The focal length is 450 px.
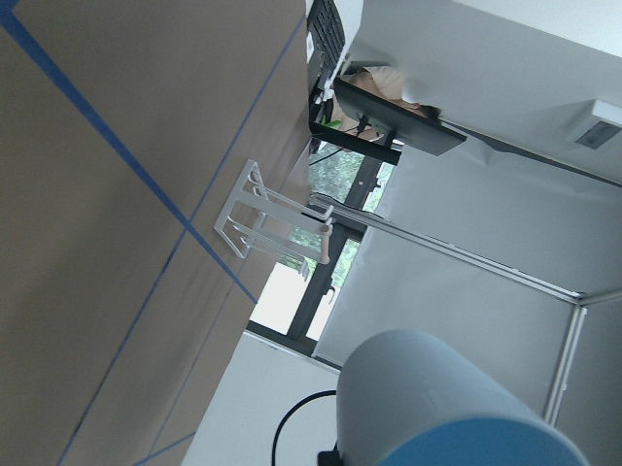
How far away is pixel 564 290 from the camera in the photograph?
4.487 feet

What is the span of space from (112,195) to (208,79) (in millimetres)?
180

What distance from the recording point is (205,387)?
1.151m

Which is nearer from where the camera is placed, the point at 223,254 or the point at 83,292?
the point at 83,292

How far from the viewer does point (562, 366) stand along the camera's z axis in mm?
1300

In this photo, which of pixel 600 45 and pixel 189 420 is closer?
pixel 189 420

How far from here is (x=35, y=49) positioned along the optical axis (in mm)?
279

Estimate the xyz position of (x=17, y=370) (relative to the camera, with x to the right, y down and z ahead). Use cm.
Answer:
(-25.4, 11.7, 38.9)

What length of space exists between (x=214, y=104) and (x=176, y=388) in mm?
593

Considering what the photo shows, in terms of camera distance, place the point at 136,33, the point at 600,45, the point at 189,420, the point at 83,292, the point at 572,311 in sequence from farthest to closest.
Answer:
the point at 600,45 > the point at 572,311 > the point at 189,420 > the point at 83,292 > the point at 136,33

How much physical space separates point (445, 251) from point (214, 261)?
86.0 cm

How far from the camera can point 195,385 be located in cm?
103.9

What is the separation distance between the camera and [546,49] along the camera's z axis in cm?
213.0

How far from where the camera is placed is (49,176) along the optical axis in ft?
1.096

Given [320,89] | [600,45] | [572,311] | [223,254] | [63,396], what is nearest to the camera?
[63,396]

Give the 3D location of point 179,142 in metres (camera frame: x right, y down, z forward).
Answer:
(-0.148, -0.104, 0.505)

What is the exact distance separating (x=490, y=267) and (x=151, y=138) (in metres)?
1.201

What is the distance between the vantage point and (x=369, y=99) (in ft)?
3.225

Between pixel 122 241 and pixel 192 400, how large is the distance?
714mm

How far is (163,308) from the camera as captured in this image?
658 mm

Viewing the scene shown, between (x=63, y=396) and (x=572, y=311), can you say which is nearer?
(x=63, y=396)

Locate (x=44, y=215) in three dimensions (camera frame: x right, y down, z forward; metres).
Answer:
(-0.204, -0.016, 0.345)

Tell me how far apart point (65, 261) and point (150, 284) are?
19.2 cm
